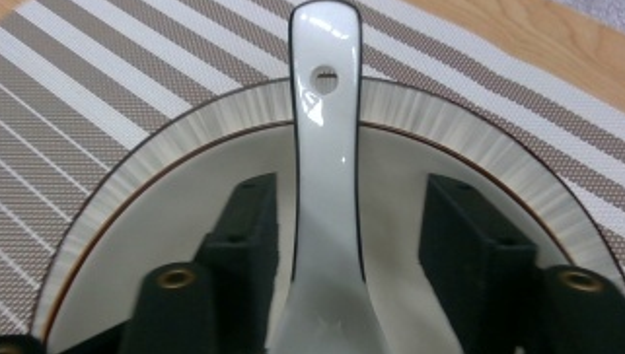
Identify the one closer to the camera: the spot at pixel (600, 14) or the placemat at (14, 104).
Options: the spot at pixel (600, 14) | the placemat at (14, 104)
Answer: the placemat at (14, 104)
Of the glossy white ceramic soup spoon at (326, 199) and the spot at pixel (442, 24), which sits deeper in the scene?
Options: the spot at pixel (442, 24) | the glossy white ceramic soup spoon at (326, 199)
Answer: the spot at pixel (442, 24)
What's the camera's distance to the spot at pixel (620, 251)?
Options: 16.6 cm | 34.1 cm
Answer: 16.6 cm
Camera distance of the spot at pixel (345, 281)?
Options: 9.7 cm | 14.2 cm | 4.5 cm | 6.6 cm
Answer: 9.7 cm
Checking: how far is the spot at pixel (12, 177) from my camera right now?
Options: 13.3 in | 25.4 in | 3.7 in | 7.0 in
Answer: 7.0 in
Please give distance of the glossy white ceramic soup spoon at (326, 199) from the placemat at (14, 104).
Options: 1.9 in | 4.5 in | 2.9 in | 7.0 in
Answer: 7.0 in
